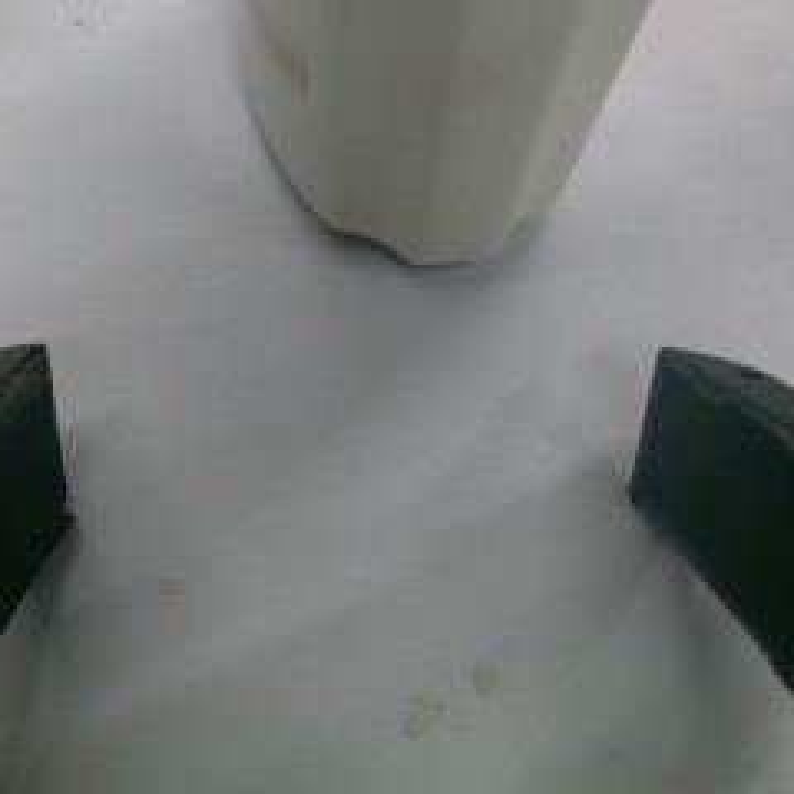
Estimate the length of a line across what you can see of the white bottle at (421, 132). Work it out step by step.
Physical span ≈ 5.2 cm
Edge pixels: (266, 132), (587, 132)
Span in pixels = 587 - 266 = 321 px
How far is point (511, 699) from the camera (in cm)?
9.2
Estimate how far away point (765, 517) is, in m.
0.072
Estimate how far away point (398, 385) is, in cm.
11.0
